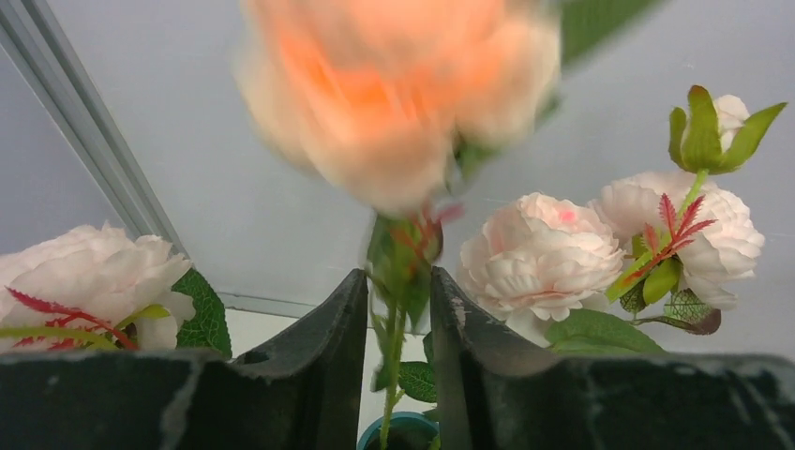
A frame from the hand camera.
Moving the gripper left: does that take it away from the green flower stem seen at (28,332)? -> No.
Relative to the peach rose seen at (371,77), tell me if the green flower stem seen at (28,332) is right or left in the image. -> Left.
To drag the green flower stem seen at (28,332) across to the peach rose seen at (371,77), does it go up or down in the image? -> Up.
